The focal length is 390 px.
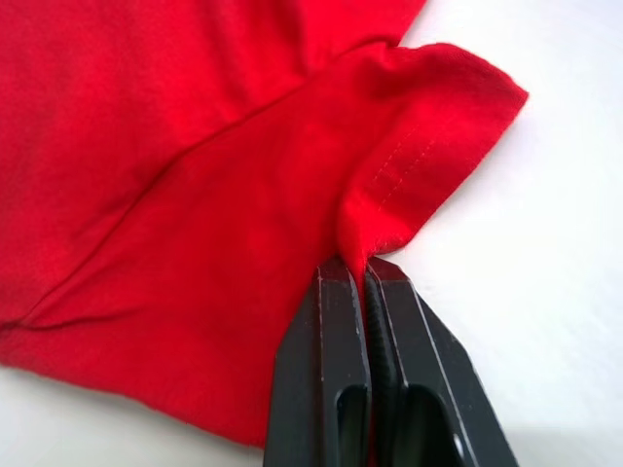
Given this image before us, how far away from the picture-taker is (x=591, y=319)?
88 millimetres

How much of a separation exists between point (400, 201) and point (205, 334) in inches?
2.38

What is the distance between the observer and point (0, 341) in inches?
4.12

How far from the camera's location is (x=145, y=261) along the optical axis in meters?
0.109

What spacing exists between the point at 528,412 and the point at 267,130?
0.098m

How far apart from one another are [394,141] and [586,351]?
6.6cm

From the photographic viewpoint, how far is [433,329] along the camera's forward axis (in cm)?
6.7

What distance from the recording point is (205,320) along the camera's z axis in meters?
0.101

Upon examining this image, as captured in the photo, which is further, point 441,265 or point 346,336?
point 441,265

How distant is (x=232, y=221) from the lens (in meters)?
0.109

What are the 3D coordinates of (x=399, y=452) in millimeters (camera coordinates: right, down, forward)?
(15, 37, 64)

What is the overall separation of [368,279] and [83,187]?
0.296ft

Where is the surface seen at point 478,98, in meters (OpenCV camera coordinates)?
(0.042, -0.034, 0.097)

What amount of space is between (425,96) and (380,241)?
40 mm

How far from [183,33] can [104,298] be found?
0.085 metres

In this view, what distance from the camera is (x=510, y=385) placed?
3.37 inches

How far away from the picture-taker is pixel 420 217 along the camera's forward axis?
0.098 m

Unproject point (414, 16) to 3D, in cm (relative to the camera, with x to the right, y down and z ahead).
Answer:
(3.5, -7.4, 12.9)

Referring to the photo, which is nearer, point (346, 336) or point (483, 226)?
point (346, 336)

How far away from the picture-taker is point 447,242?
0.104 m

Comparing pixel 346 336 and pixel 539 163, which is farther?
pixel 539 163
